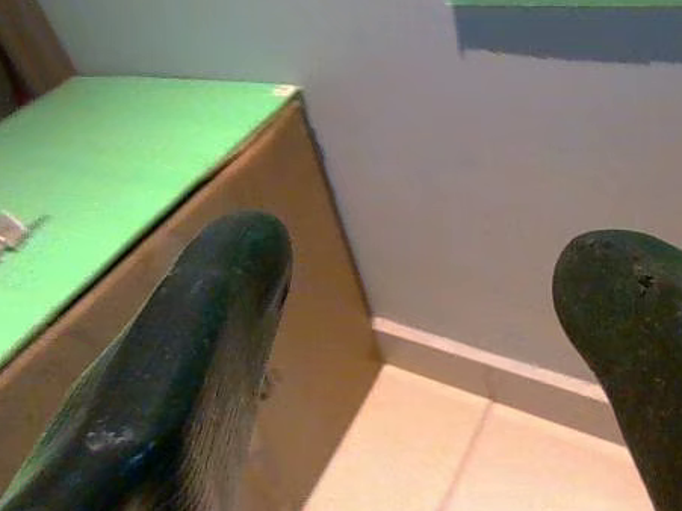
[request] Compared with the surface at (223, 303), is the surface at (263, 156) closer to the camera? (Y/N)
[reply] N
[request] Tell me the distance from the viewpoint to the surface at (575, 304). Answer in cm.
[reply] 9.5
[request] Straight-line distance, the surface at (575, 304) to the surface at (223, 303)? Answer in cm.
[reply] 5.5
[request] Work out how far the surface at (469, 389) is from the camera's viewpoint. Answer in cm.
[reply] 94.9
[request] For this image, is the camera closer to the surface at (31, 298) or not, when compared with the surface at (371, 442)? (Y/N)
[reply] Y
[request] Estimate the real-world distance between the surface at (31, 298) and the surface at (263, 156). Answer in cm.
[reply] 27.5
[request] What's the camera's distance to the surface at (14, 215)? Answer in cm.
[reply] 66.6
